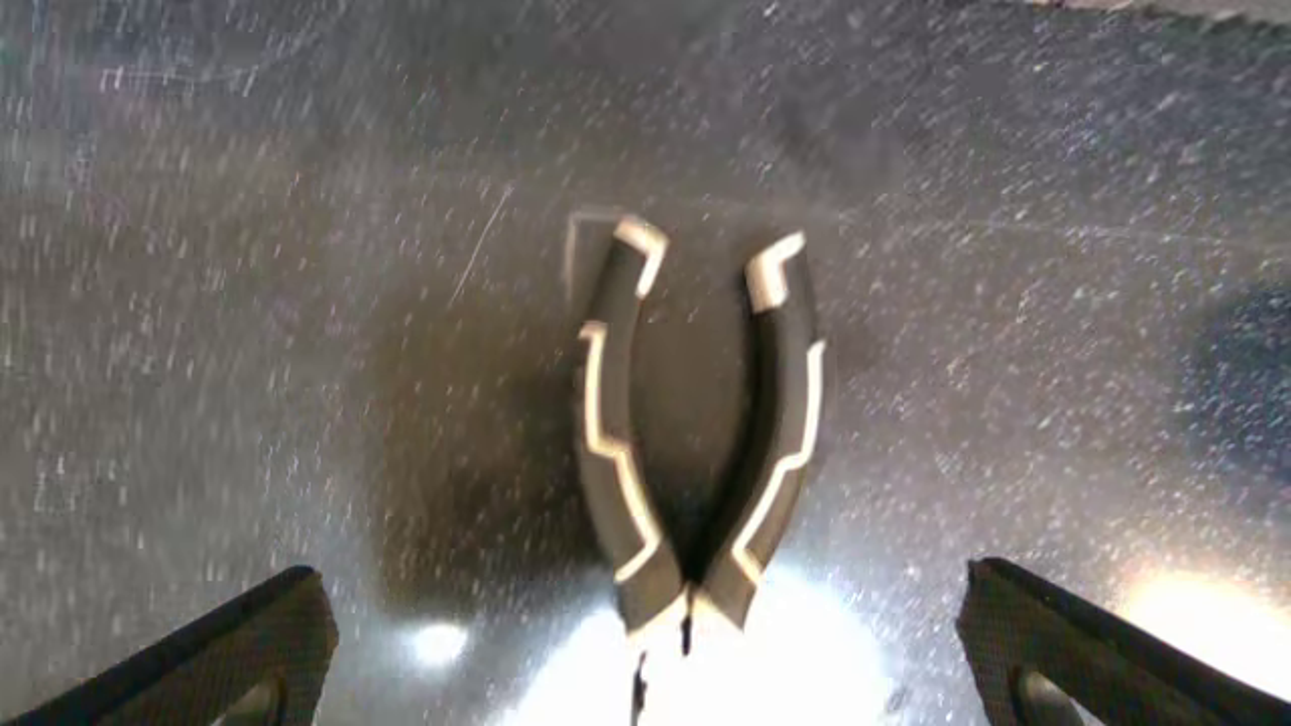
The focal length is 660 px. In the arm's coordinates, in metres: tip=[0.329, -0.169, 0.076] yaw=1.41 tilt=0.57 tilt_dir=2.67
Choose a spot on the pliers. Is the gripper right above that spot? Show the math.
Pliers: at (678, 614)
Where the gripper would land: (606, 541)
Error right in the image ≈ 0.016 m
Error up in the image ≈ -0.017 m
Image right, in the arm's axes = (cos(yaw), sin(yaw)) = (cos(1.41), sin(1.41)) = (0.160, 0.987)
Image up, in the arm's axes = (-sin(yaw), cos(yaw)) = (-0.987, 0.160)
Move = error right × image right + error up × image up = 0.016 × (0.160, 0.987) + (-0.017) × (-0.987, 0.160) = (0.019, 0.013) m
Goal = tip + move = (0.329, -0.169) + (0.019, 0.013) = (0.348, -0.156) m
Distance to move = √(0.019² + 0.013²) = 0.023 m
Lined up (within 0.02 m)? 0.023 ≥ 0.02, so no
